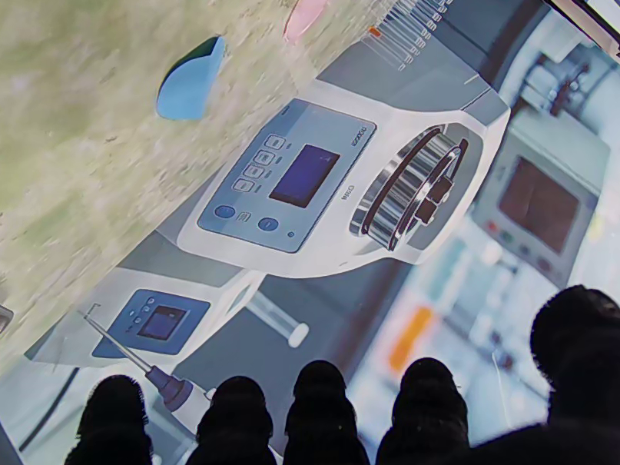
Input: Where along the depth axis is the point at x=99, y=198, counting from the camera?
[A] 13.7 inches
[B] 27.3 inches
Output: A
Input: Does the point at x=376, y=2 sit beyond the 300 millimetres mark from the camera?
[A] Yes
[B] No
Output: A
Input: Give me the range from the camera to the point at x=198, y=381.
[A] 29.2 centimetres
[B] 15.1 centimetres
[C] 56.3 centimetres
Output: C
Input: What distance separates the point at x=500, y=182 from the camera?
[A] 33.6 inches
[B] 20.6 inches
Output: A
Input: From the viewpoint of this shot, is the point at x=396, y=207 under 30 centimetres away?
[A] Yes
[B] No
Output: B
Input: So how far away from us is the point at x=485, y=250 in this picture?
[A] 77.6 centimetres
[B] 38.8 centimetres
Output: A
